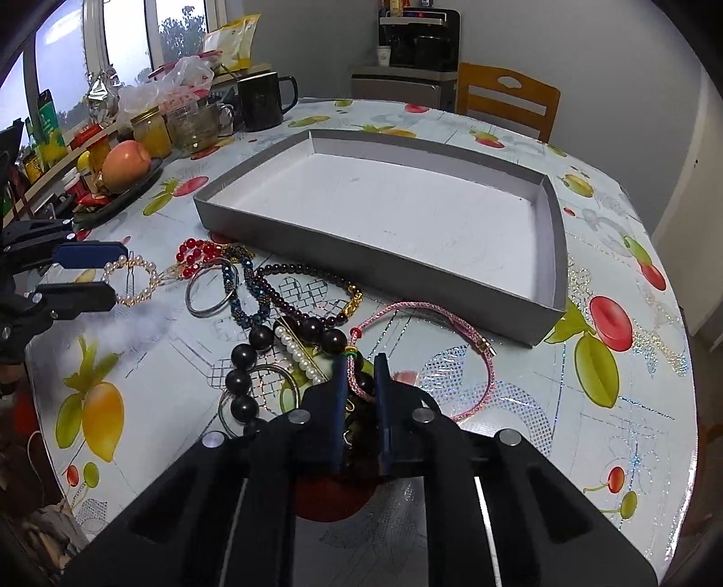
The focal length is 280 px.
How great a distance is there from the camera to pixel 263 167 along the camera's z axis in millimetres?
275

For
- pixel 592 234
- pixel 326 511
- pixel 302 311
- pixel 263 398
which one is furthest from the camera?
pixel 592 234

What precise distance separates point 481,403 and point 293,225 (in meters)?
0.148

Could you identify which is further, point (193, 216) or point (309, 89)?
point (309, 89)

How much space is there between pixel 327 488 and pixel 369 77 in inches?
50.26

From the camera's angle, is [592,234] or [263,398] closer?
[263,398]

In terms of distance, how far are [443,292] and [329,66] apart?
1.626 metres

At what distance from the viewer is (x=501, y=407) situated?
123 millimetres

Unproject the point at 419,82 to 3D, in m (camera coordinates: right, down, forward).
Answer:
(0.237, -0.826, 0.823)

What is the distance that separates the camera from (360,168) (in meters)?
0.290

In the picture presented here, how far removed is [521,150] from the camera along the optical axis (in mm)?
368

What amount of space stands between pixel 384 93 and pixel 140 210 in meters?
1.016

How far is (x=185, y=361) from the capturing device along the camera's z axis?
0.147 m

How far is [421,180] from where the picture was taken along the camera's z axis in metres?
0.266

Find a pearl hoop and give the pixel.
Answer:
(136, 280)

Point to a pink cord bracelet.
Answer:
(434, 311)

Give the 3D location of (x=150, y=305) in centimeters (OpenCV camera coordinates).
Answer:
(-16.5, 0.7, 17.7)

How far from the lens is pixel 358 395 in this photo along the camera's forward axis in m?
0.114

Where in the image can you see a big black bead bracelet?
[244,357]

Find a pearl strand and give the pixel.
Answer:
(298,352)

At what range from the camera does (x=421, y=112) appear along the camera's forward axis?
1.590ft

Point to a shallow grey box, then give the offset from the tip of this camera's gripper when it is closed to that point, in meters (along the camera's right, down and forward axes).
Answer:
(362,257), offset (0.001, -0.059, 0.027)
